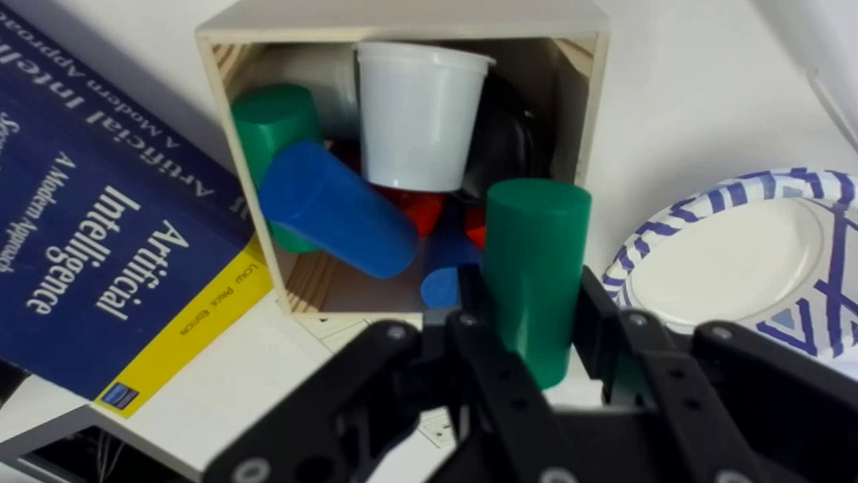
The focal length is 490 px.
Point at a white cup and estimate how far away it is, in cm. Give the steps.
Position in the image: (421, 79)
Edges: (413, 189), (426, 45)
Apparent span = √((426 − 413)² + (189 − 45)²) = 145 px
Real span ≈ 4.5 cm
Depth = focal length × real span ÷ apparent span = 490 × 4.5 ÷ 145 = 15.2 cm
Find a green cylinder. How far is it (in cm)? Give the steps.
Position in the image: (537, 212)
Edges: (484, 275), (578, 288)
Apparent span = √((578 − 484)² + (288 − 275)²) = 95 px
Real span ≈ 2.8 cm
Depth = focal length × real span ÷ apparent span = 490 × 2.8 ÷ 95 = 14.4 cm
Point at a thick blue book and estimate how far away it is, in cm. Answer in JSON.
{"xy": [135, 274], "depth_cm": 24.6}
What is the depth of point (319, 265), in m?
0.240
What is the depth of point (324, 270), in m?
0.241
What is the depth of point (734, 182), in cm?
21.4
